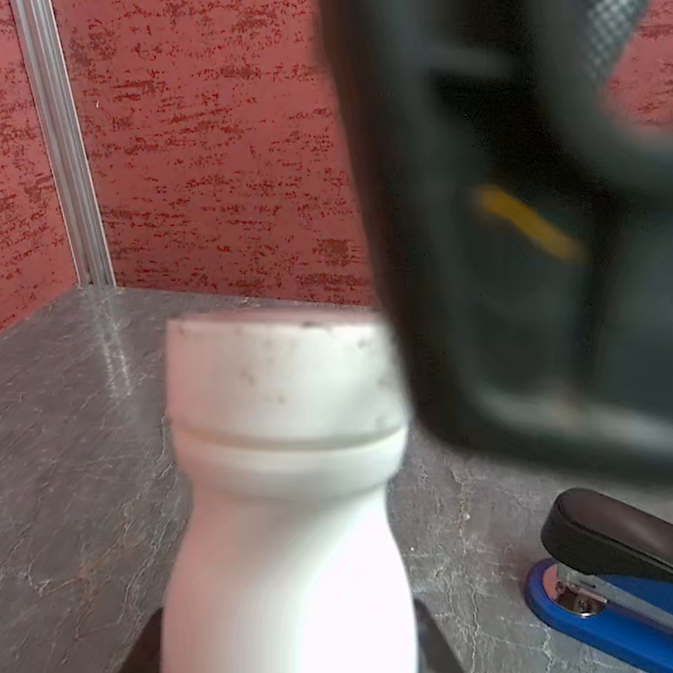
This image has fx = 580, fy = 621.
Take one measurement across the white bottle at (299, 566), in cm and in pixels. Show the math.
Actual size ≈ 2.8 cm
Edge pixels: (175, 566), (403, 566)
Apparent size = 403 - 175 = 228 px
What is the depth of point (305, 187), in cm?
64.2
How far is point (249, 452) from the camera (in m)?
0.063
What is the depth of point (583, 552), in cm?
25.2
